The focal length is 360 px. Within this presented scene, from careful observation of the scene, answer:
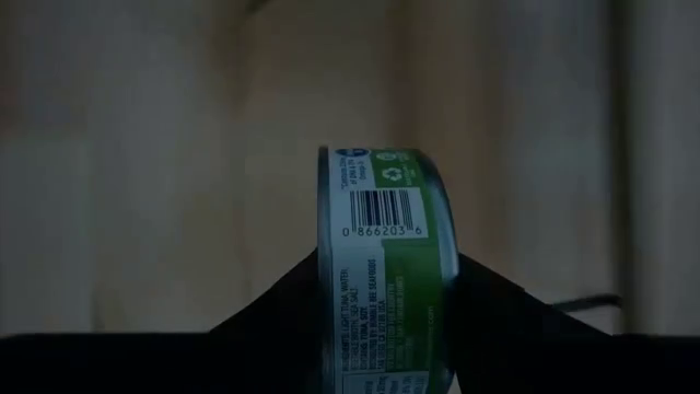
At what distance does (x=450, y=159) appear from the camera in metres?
0.30

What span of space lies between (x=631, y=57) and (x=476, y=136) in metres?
0.24

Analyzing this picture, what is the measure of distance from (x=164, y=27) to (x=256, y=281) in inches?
6.94

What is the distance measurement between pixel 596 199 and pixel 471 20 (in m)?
0.22

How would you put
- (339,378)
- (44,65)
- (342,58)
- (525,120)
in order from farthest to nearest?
(525,120)
(342,58)
(44,65)
(339,378)

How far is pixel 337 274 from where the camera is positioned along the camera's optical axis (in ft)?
0.25

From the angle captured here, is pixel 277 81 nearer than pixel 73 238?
No

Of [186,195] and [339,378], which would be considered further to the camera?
[186,195]

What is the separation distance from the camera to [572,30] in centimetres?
35.9

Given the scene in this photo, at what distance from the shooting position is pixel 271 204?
24.9cm

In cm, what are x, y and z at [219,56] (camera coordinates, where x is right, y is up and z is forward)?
(-8.9, 9.5, 23.8)

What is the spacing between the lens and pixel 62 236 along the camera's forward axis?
206 mm

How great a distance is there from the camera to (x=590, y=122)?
1.198 ft

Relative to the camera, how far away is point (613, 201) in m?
0.38

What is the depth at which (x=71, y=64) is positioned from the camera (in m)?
0.21

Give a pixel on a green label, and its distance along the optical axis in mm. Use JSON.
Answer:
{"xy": [413, 296], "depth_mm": 77}

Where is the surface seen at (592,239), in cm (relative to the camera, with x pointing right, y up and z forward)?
(24.8, -4.2, 36.4)

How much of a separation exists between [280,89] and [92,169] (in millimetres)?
128
